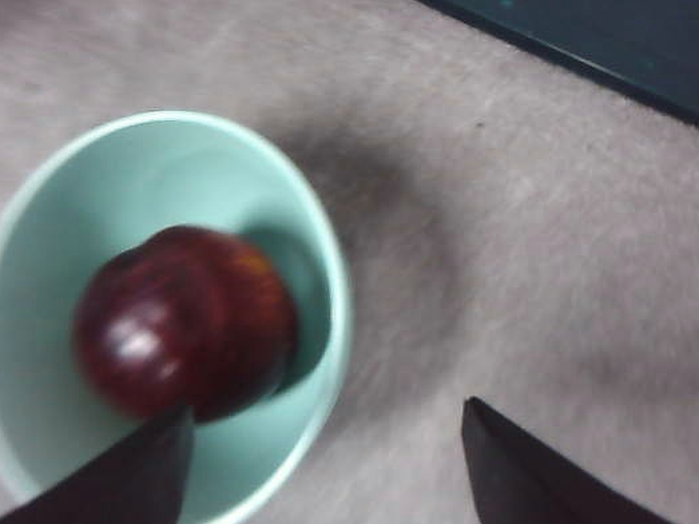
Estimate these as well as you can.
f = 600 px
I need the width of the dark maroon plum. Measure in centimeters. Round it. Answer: 6
